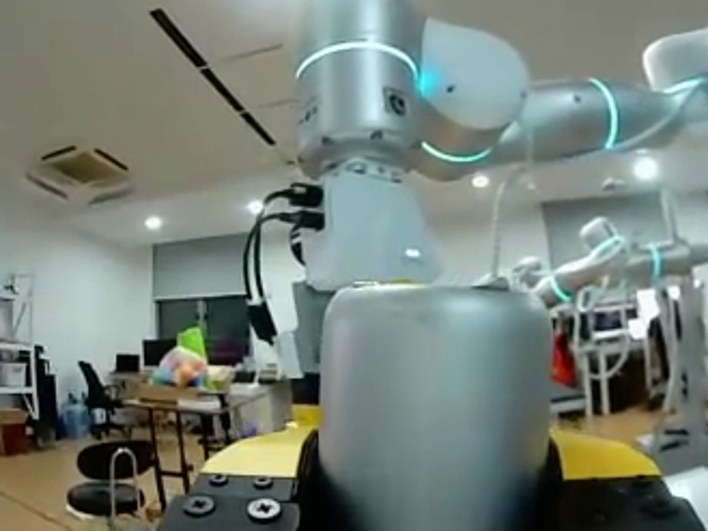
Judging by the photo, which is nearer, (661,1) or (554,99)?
(554,99)

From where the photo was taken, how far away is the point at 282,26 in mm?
2245

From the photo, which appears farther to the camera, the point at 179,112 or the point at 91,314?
the point at 91,314

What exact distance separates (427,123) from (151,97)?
2994 mm

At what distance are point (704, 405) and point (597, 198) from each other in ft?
12.496

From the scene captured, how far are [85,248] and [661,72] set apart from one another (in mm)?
5793

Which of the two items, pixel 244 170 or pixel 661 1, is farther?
pixel 244 170

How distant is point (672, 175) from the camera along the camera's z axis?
4.163m

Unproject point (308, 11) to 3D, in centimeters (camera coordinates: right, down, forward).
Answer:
(-4.5, -20.9, 33.7)

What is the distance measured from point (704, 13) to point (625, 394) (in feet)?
12.338

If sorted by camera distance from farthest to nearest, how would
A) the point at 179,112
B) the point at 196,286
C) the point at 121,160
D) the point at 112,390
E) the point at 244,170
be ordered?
the point at 196,286 > the point at 112,390 > the point at 244,170 > the point at 121,160 > the point at 179,112

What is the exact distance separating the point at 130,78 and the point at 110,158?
1220 mm

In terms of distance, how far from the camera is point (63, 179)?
3.784 meters

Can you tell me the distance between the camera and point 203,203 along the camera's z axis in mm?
4642

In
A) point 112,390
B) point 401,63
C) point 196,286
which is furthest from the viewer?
point 196,286

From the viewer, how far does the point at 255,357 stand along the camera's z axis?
5.381 meters

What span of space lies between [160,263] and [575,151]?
5.992 meters

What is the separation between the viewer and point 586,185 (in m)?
4.501

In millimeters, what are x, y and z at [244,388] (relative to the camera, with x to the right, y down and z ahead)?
(-617, 668, 2400)

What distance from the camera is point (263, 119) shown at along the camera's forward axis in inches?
125.94

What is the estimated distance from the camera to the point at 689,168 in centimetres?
398.1

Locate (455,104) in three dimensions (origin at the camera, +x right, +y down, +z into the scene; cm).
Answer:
(8.1, -13.5, 35.6)

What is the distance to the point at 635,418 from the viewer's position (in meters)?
3.331
